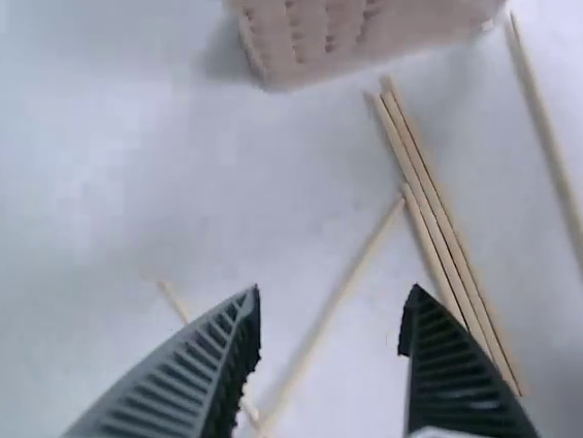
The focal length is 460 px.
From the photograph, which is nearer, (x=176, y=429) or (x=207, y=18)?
(x=176, y=429)

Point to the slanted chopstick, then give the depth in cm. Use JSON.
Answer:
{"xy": [345, 288], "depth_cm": 29.4}

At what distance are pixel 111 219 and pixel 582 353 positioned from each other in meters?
0.30

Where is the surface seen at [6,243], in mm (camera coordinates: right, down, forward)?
(-192, 16, 314)

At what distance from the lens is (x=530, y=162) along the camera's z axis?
290 millimetres

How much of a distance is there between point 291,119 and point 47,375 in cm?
23.2

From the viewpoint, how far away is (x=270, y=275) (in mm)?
298

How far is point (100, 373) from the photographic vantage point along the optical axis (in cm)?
30.4

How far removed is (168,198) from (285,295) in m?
0.10

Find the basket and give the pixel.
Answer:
(351, 20)

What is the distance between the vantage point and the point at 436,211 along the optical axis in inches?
11.52

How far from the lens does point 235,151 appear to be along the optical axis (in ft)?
1.00

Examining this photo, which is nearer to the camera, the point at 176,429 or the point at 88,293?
the point at 176,429

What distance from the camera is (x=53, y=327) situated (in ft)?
1.01

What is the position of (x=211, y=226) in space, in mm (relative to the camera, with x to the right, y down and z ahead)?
(-52, 5, 303)

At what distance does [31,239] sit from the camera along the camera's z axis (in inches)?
12.32

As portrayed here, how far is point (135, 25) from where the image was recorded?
31.6 centimetres

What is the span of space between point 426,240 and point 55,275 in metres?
0.24
